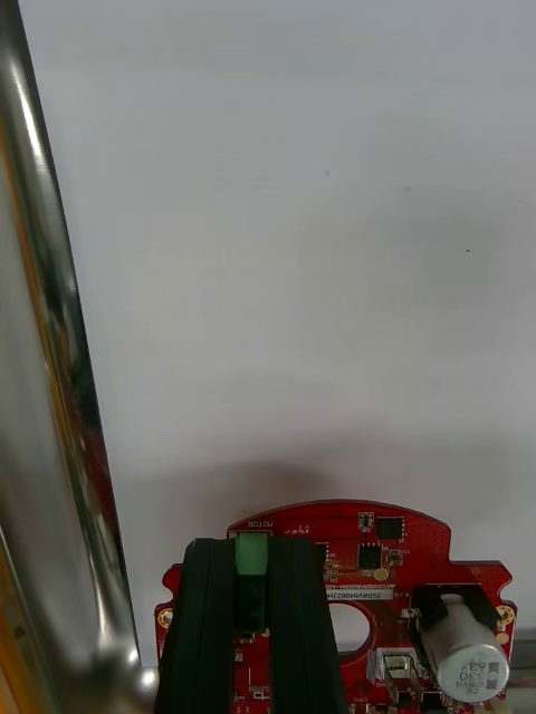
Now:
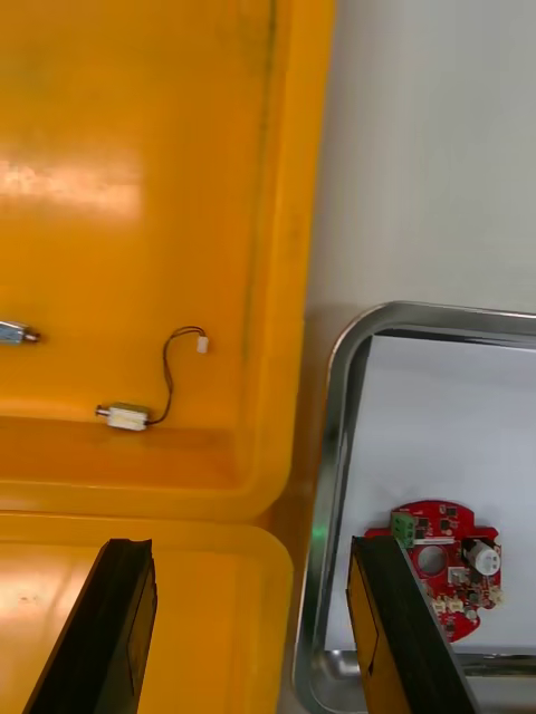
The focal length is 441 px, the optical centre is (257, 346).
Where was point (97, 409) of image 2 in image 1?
out of view
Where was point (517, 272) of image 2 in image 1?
out of view
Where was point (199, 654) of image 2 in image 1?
out of view
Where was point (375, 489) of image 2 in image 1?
[162, 392]
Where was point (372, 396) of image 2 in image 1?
[86, 157]
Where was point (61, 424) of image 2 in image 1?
out of view
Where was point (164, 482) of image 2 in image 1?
out of view
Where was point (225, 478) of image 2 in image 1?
out of view
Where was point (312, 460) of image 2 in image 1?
out of view
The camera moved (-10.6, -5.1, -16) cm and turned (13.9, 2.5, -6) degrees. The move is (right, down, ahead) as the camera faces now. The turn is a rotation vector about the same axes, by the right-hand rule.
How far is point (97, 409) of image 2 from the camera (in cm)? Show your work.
Same point in image 1: out of view, so can't triangulate
Depth by eye ~ 24.7 cm
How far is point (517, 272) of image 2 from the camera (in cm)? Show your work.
Same point in image 1: out of view, so can't triangulate
Depth by eye ~ 25.8 cm
